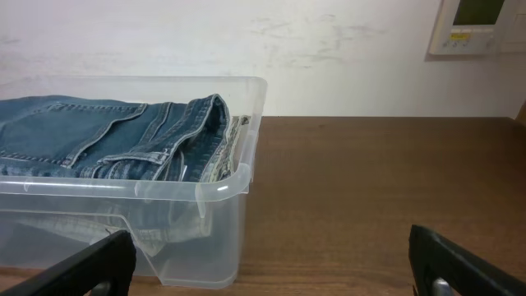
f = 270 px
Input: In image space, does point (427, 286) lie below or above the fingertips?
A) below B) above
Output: A
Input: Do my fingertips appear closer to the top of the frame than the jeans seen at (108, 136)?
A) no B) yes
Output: A
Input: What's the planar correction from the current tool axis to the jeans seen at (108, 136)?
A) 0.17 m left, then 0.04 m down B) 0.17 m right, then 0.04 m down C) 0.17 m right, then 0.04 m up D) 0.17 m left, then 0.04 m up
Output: A
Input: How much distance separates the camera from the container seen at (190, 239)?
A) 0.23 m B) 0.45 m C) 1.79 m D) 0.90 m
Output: A
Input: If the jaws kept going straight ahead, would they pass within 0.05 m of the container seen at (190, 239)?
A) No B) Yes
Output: A
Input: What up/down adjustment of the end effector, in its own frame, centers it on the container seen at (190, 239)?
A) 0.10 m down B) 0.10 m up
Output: A
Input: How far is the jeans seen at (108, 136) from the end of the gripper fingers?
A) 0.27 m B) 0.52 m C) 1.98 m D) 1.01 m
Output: A
